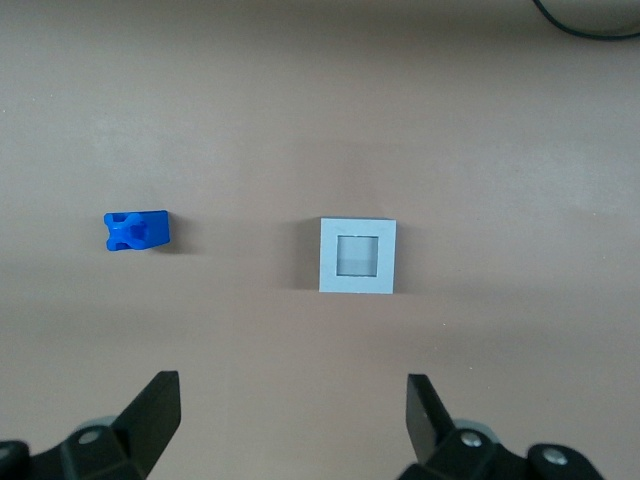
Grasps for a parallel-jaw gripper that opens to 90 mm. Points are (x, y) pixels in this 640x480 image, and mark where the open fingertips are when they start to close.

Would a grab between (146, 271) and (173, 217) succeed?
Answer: No

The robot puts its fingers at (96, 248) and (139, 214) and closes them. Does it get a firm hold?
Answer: No

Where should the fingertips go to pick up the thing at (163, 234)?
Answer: [[125, 203], [136, 257]]

